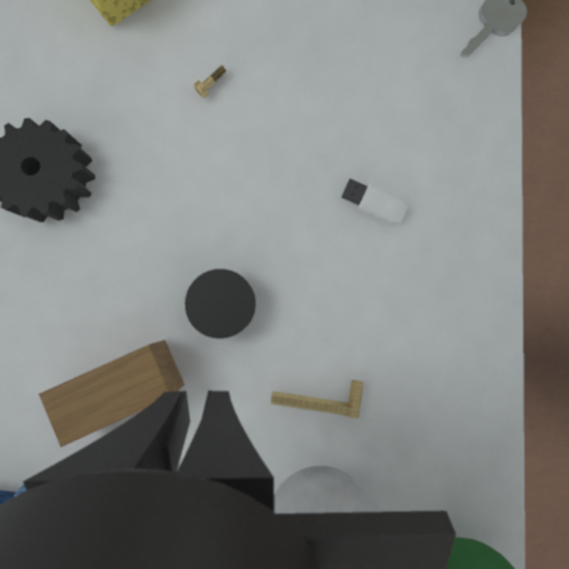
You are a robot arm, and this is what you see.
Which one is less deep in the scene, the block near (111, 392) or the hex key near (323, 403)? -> the block
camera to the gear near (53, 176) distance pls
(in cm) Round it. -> about 22 cm
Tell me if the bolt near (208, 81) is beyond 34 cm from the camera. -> no
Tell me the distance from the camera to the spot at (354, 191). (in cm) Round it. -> about 23 cm
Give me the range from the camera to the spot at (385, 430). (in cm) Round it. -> about 23 cm
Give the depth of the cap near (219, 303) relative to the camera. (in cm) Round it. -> about 22 cm
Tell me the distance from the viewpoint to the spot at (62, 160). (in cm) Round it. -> about 22 cm
